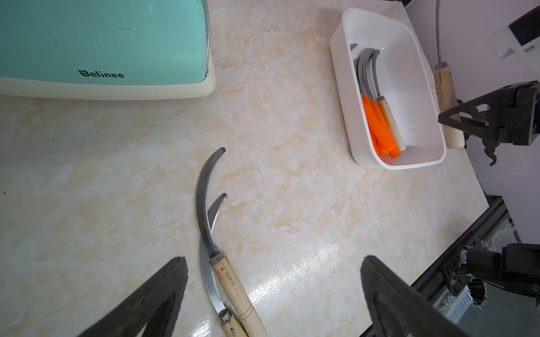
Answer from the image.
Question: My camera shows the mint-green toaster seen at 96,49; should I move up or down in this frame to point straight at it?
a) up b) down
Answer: a)

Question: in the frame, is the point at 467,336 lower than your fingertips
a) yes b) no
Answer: a)

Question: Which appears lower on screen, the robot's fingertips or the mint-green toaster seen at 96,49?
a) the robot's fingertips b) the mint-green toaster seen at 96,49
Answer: a)

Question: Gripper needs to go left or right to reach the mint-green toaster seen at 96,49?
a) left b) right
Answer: a)

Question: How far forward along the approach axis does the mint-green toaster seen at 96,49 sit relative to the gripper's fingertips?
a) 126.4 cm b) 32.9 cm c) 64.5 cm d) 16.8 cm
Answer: d)

